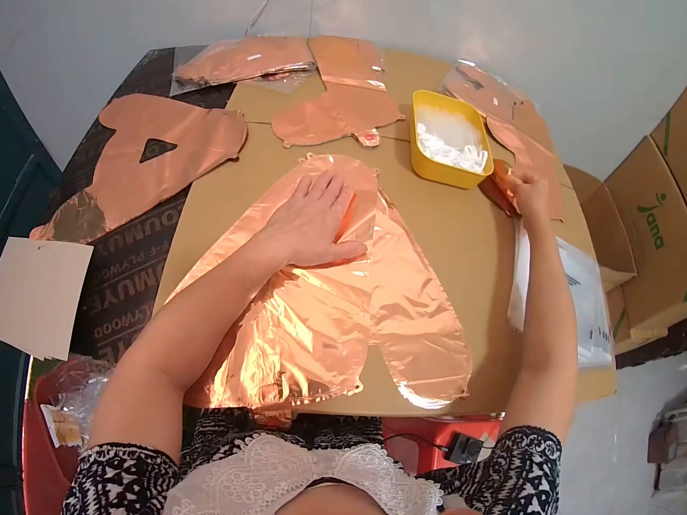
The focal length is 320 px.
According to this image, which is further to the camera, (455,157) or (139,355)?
(455,157)

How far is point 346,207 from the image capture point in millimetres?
448

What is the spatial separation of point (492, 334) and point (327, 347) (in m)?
0.233

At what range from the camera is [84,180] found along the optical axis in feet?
1.396

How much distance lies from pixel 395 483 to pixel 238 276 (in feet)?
0.888

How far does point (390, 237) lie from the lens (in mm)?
451

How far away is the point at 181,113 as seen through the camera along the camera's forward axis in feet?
1.712

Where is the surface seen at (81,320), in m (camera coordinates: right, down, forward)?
(-0.366, 0.089, 0.335)

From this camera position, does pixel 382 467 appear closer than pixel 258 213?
Yes

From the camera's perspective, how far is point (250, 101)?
0.538 m

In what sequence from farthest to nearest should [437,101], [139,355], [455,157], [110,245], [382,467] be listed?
[437,101], [455,157], [110,245], [382,467], [139,355]

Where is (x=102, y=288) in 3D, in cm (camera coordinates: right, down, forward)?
(-33.8, 4.3, 36.0)

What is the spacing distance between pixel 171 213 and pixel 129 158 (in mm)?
171

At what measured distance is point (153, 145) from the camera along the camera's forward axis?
0.480 metres

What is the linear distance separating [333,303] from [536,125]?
671mm

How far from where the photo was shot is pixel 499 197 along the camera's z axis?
1.671 feet

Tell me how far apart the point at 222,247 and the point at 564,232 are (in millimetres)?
607

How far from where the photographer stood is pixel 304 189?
17.88 inches

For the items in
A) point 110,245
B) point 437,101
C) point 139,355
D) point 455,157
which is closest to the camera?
point 139,355

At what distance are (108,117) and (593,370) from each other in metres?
1.053

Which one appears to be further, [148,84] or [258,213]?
[148,84]

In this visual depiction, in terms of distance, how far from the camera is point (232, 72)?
1.855 ft

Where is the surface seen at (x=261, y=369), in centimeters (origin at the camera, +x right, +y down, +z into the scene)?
(-9.2, 12.8, 34.3)
